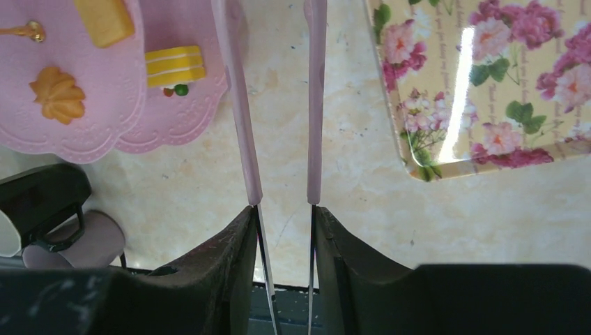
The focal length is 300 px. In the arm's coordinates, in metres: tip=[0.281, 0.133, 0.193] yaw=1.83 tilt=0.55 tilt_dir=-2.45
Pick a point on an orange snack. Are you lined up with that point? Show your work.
Orange snack: at (60, 95)
Going straight down, the gripper lands at: (333, 127)
Offset right in the image: about -0.202 m
Offset up in the image: about 0.040 m
Image right, in the arm's axes = (cos(yaw), sin(yaw)) = (cos(1.83), sin(1.83)) = (-0.256, 0.967)
Image up, in the arm's axes = (-sin(yaw), cos(yaw)) = (-0.967, -0.256)
Move = offset right * image right + offset up * image up = -0.202 * (-0.256, 0.967) + 0.040 * (-0.967, -0.256) = (0.013, -0.206) m
Goal = tip + move = (0.281, 0.133) + (0.013, -0.206) = (0.294, -0.073) m
Length of the move = sqrt(0.013^2 + (-0.206)^2) = 0.206 m
Lined up (within 0.02 m)? 0.206 >= 0.02, so no
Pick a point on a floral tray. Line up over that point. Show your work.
Floral tray: at (485, 61)
Going straight down, the gripper lands at: (333, 127)
Offset right in the image: about 0.127 m
Offset up in the image: about 0.068 m
Image right, in the arm's axes = (cos(yaw), sin(yaw)) = (cos(1.83), sin(1.83)) = (-0.256, 0.967)
Image up, in the arm's axes = (-sin(yaw), cos(yaw)) = (-0.967, -0.256)
Move = offset right * image right + offset up * image up = 0.127 * (-0.256, 0.967) + 0.068 * (-0.967, -0.256) = (-0.098, 0.105) m
Goal = tip + move = (0.281, 0.133) + (-0.098, 0.105) = (0.183, 0.238) m
Length of the move = sqrt((-0.098)^2 + 0.105^2) = 0.144 m
Already lined up (within 0.02 m)? 0.144 >= 0.02, so no
